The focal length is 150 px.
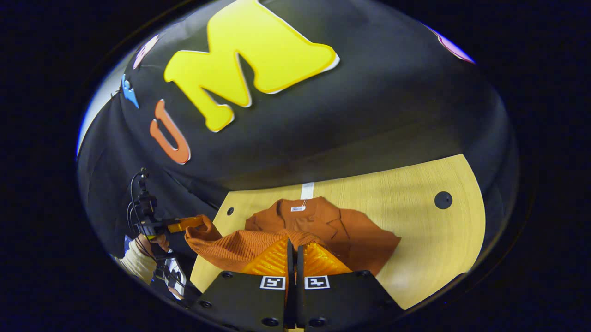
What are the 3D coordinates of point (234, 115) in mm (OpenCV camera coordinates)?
(-143, -141, 300)

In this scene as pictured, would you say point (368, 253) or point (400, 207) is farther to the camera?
point (400, 207)

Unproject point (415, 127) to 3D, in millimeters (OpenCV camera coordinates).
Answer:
(262, -106, 233)

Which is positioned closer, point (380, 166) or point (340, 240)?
point (340, 240)

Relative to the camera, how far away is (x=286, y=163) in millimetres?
427

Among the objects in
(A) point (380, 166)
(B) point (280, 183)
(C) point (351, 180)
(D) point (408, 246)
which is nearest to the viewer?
(D) point (408, 246)

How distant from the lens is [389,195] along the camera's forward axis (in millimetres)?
355

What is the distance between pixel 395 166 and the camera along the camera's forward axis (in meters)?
0.383

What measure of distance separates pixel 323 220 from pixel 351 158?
0.213 metres

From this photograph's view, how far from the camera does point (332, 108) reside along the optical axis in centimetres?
25.4

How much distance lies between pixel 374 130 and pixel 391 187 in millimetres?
214

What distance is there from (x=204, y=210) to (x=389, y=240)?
111.5cm

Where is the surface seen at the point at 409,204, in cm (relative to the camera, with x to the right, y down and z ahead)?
(30.2, 10.6, 30.0)

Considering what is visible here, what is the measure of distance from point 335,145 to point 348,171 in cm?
14.5

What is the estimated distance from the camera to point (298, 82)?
216 millimetres

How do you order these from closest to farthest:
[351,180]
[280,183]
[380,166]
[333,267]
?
[333,267] < [380,166] < [351,180] < [280,183]

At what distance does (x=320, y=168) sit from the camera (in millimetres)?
438

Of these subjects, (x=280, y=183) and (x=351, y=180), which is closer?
(x=351, y=180)

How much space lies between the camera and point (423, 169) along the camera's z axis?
0.333m

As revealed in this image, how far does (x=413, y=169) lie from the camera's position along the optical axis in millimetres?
355

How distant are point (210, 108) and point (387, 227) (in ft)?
1.812

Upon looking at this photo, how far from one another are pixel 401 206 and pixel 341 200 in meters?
0.187

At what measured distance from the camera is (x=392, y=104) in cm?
21.1
